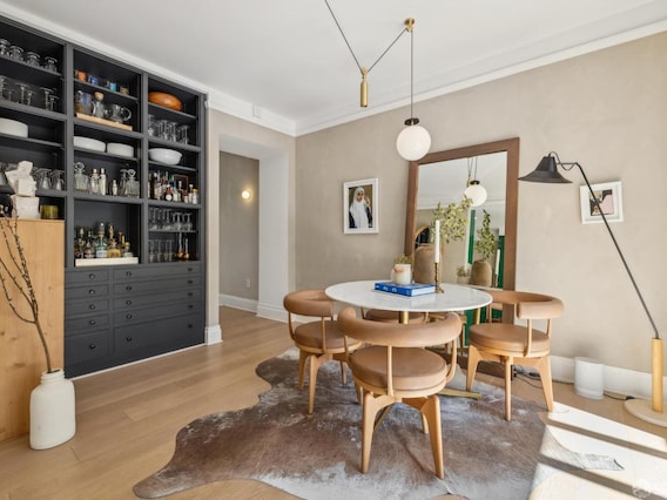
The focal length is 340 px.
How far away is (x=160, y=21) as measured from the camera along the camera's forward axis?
2620 millimetres

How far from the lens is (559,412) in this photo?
2231 mm

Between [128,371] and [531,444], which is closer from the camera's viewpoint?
[531,444]

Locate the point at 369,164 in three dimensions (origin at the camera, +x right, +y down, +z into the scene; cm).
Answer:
(43, -102, 401)

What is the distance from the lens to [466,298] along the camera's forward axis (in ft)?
6.85

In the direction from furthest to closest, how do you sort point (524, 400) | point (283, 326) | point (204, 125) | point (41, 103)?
point (283, 326), point (204, 125), point (41, 103), point (524, 400)

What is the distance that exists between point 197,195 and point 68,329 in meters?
1.71

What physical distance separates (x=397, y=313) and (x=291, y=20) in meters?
2.46

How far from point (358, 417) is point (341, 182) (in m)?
2.87

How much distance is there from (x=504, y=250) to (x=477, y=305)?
132cm

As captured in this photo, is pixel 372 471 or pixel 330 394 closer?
pixel 372 471

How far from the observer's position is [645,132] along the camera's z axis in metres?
2.41

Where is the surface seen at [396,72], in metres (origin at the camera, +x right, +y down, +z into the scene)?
(0.63, -1.77, 3.33)

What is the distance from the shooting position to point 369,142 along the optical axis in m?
4.00

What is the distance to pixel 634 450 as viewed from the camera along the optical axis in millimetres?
1832

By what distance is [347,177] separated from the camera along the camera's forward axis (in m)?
4.22

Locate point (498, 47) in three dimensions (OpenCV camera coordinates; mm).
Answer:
(1441, -1767, 2913)

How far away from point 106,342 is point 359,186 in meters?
3.03

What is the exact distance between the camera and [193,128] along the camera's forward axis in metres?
3.82

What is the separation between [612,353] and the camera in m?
2.56

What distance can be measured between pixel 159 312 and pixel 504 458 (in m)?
3.13

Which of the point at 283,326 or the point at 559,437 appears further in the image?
the point at 283,326

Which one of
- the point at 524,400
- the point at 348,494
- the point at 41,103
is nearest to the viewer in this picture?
the point at 348,494
